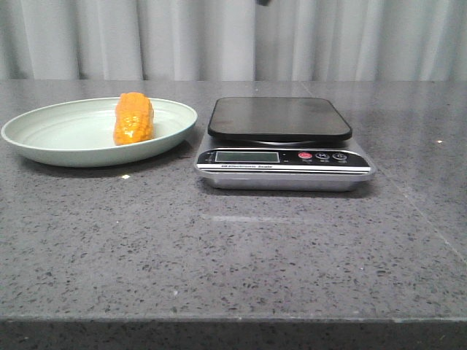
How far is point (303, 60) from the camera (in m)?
0.746
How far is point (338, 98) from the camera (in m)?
0.835
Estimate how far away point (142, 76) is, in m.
0.782
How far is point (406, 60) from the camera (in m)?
0.806
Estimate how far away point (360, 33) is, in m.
0.773
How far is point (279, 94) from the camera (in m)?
0.838
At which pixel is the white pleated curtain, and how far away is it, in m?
(41, 40), 0.731 m
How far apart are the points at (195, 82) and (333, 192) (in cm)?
55.3
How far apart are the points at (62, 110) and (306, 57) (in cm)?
49.7
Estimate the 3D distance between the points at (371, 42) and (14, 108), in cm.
78.1
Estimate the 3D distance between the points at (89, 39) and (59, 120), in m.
0.424
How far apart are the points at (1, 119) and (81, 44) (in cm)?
24.5
